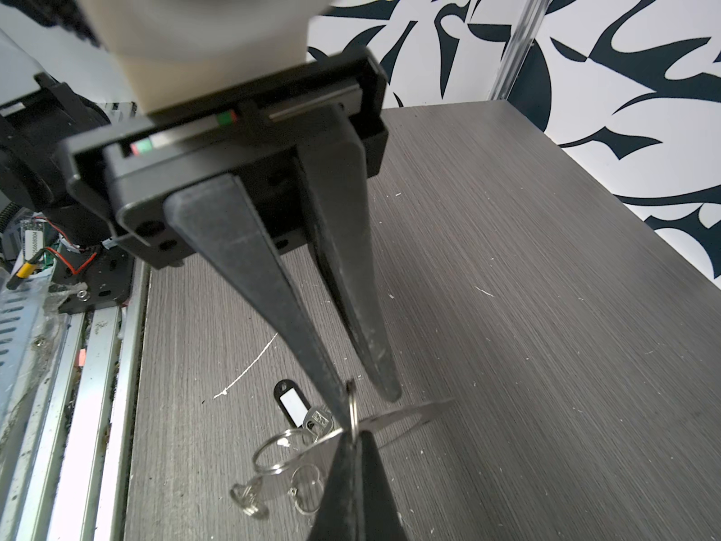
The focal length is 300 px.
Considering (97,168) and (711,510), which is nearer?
(97,168)

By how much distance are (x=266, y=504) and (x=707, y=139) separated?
0.667 m

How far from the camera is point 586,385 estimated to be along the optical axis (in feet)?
1.019

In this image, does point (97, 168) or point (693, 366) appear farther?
point (693, 366)

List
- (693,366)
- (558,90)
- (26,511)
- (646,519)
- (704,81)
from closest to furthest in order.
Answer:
(26,511)
(646,519)
(693,366)
(704,81)
(558,90)

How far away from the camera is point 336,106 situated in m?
0.092

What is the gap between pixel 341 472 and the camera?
75mm

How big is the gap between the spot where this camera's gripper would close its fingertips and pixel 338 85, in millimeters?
106

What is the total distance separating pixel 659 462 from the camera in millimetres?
273

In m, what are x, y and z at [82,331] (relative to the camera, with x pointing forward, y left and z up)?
(0.305, 0.282, -0.058)

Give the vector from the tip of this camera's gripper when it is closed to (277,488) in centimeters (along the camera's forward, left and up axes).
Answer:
(14.4, 6.6, -11.0)

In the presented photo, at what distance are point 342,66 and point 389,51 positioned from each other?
634 millimetres

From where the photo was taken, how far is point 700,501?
0.258 meters

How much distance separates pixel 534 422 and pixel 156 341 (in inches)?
14.73

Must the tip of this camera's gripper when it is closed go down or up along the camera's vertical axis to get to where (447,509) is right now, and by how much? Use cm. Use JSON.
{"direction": "down", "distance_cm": 12.6}

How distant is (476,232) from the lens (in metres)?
0.434

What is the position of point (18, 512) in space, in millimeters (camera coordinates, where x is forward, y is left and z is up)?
(217, 249, -165)

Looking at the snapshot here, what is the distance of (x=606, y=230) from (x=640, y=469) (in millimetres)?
324

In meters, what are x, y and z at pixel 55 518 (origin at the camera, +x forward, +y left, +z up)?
(0.218, 0.223, -0.169)

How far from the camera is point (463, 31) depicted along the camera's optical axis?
0.628 metres

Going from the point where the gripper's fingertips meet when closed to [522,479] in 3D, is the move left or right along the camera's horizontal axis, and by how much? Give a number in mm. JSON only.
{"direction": "right", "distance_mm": 138}

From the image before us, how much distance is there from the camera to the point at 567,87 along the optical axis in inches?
23.04

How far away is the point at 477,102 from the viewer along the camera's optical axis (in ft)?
2.266

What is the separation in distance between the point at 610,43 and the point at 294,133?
0.685m

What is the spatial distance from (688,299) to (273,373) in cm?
52.9

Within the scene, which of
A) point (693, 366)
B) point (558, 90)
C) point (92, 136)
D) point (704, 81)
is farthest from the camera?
point (558, 90)

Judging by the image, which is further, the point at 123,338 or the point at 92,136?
the point at 123,338
